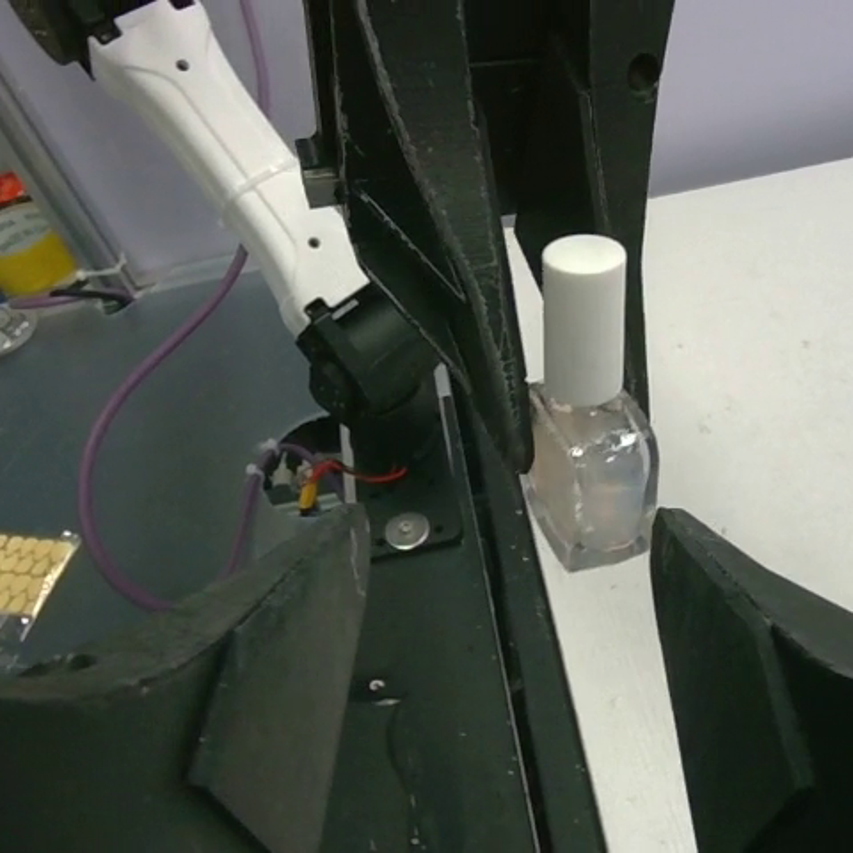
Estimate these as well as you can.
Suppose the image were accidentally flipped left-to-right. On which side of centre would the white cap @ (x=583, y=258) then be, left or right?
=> left
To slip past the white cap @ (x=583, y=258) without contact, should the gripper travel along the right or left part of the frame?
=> left
